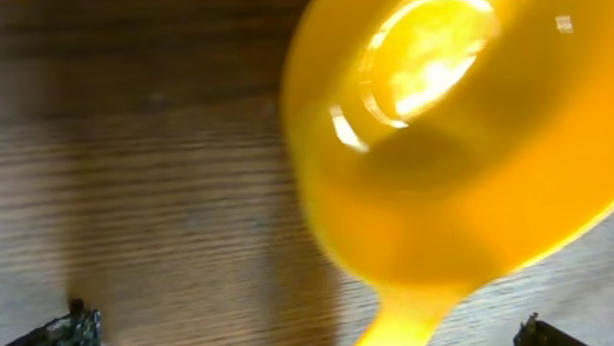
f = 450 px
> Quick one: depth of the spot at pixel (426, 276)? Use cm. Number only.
8.2
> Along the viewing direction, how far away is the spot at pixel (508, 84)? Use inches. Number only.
3.5
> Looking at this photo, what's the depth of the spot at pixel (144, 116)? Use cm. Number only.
8.0
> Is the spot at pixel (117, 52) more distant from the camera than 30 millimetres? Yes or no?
Yes.
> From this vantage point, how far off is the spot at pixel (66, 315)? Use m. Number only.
0.093
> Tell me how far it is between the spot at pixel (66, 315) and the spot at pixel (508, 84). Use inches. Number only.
4.0
